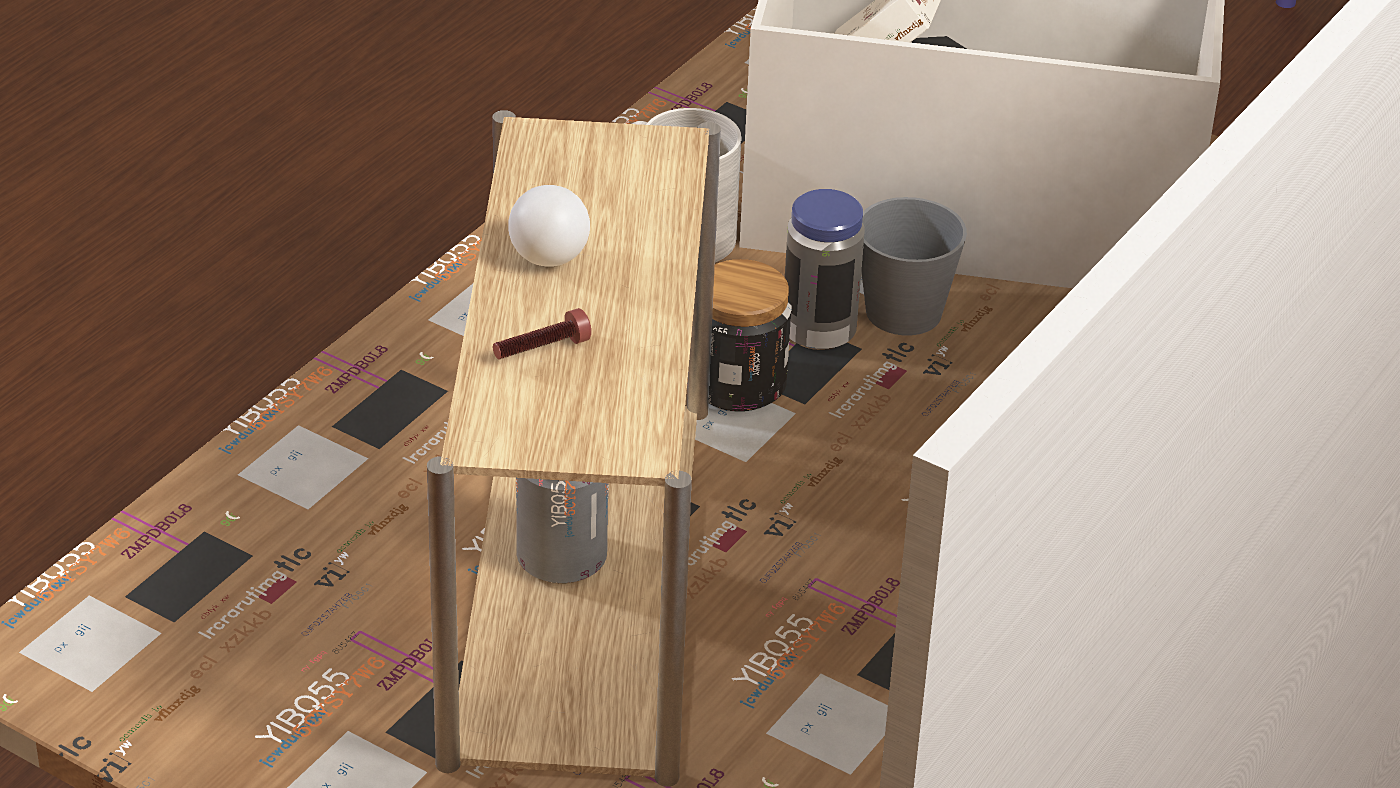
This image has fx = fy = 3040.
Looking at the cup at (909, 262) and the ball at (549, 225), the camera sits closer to the ball.
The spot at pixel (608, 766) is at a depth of 7.0 ft.
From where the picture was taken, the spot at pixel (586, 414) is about 6.6 ft away.
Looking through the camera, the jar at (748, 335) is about 7.8 ft away.
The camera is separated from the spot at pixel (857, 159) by 8.3 ft.
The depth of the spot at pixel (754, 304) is 7.8 ft.
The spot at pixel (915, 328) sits 8.3 ft from the camera.
